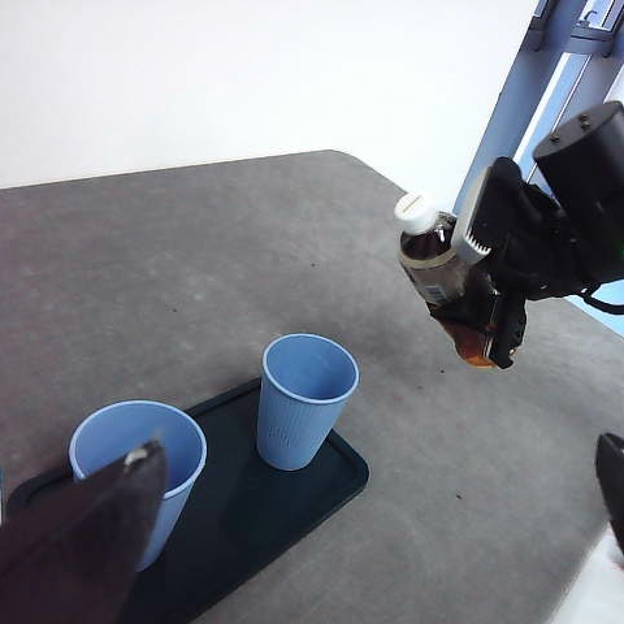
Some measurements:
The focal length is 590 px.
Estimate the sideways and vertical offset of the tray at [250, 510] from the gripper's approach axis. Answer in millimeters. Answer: Move 115 mm left and 267 mm down.
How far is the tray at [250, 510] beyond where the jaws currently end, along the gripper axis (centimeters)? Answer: That'd be 31.3 cm.
